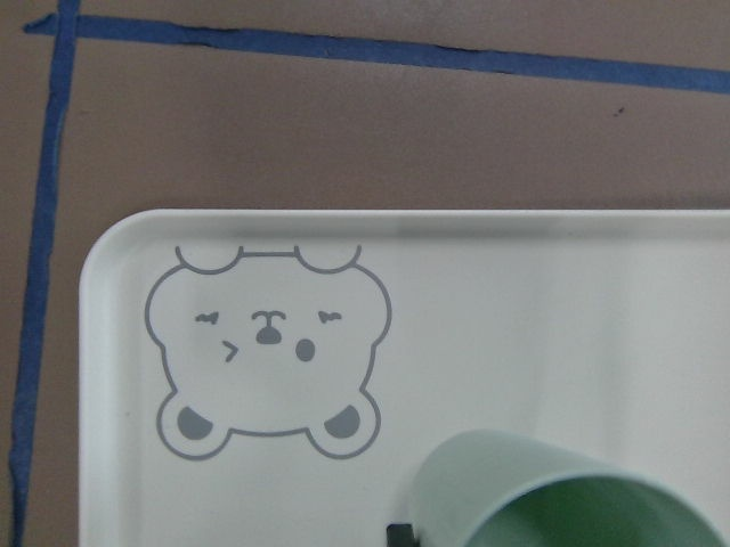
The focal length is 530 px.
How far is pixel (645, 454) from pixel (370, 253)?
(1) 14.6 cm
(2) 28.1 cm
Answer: 1
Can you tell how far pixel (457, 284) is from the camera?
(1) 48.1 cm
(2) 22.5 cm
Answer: 2
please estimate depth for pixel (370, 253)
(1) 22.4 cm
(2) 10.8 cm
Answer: 1
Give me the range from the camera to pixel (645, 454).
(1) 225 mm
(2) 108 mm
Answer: 1
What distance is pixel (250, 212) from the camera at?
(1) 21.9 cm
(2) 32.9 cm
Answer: 1
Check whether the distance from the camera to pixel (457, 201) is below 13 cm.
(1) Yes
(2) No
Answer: 2
